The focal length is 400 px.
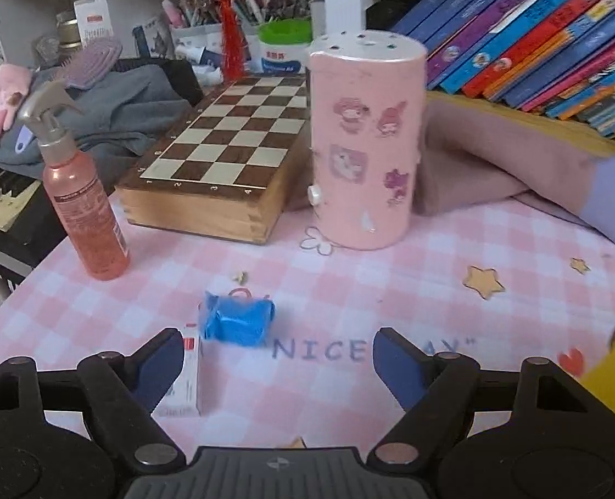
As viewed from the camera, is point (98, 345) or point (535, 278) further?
point (535, 278)

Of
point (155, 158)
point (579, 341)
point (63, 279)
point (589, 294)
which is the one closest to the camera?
point (579, 341)

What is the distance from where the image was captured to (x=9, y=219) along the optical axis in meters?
0.375

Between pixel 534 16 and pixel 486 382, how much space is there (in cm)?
48.2

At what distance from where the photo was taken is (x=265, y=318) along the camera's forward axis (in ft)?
0.905

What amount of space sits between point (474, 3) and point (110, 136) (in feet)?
1.512

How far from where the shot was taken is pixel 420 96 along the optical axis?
270 millimetres

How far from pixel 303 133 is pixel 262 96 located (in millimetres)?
106

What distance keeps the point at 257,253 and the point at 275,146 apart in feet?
0.344

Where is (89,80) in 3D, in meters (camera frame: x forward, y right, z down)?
(0.487, -0.306, -0.240)

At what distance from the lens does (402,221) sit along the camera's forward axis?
0.342 metres

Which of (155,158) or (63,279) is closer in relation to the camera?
(63,279)

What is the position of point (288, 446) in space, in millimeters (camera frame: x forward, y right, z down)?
(231, -10, 121)

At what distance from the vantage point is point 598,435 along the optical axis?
0.054 metres

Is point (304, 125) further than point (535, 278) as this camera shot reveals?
Yes

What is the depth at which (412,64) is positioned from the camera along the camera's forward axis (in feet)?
0.806

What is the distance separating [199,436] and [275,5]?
0.615 m

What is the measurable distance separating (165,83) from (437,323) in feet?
1.394

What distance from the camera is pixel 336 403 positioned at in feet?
0.826

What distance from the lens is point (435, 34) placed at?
1.464ft

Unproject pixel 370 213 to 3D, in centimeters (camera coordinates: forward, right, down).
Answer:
(32.0, 5.0, -2.8)

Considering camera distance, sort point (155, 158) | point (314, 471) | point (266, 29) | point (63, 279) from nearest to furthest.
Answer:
point (314, 471) → point (63, 279) → point (155, 158) → point (266, 29)

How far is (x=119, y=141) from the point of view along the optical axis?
424 millimetres
